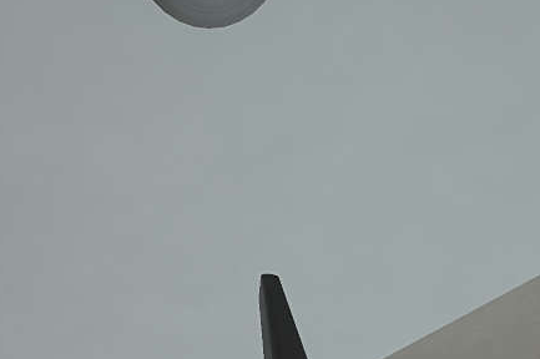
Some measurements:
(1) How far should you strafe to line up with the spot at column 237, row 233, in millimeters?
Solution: Right by 38 mm
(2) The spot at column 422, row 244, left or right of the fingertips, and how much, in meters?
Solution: Right by 0.178 m
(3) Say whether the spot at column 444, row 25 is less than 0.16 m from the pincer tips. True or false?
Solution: False
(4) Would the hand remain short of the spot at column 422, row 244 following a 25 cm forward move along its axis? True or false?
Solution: False
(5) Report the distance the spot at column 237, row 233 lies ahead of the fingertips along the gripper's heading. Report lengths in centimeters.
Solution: Approximately 18.4 cm
